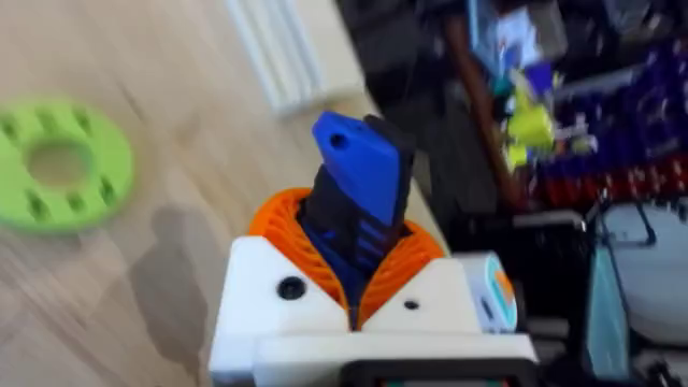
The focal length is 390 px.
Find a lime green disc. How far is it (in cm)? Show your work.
Location: (44, 208)
Edges: (67, 101), (67, 230)
Span in pixels = 230 - 101 = 129 px
Physical span: about 8.3 cm
Depth = focal length * physical span / span in pixels = 390 * 8.3 / 129 = 25.1 cm
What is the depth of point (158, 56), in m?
0.33
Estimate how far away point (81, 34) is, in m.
0.29
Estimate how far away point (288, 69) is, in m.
0.42
